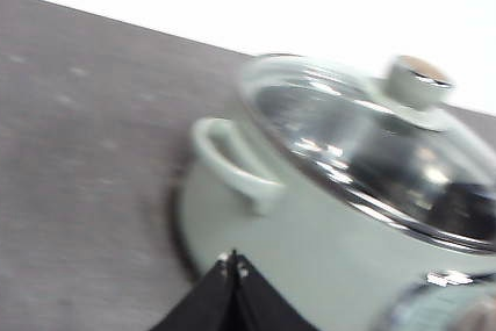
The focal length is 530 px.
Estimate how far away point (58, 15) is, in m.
0.711
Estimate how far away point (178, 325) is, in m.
0.093
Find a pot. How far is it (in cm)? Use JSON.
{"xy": [388, 223], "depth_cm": 28.4}
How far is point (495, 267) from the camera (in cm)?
30.8
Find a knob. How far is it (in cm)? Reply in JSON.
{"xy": [416, 84], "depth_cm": 34.8}
